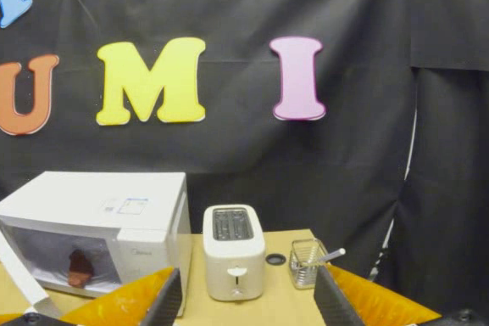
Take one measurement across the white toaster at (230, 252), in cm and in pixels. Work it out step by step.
Actual size ≈ 12.2 cm
Edge pixels: (204, 254), (264, 250)
Size in pixels = √((264 − 204)² + (254 − 250)²) = 60 px
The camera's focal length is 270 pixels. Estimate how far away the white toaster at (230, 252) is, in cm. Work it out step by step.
Depth = focal length × actual size / size in pixels = 270 × 12.2 / 60 = 54.9 cm
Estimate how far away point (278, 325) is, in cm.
47.0
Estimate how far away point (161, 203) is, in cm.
53.4
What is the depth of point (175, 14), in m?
0.75
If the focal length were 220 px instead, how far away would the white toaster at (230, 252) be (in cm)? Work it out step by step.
Depth = focal length × actual size / size in pixels = 220 × 12.2 / 60 = 44.7 cm
